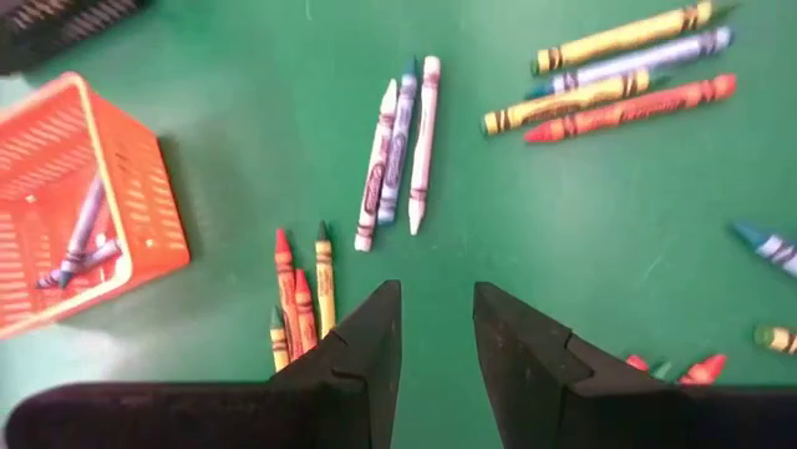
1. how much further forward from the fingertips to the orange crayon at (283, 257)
110mm
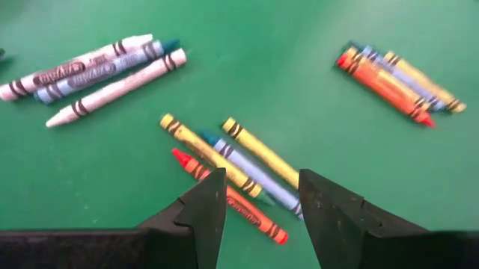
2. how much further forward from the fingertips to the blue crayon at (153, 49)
70mm
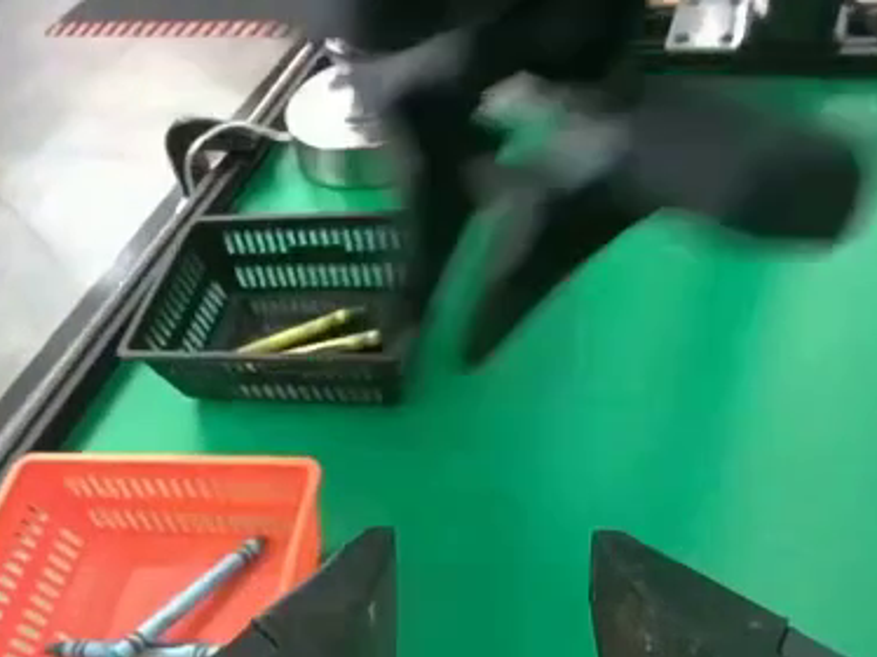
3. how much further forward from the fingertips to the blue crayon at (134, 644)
190mm
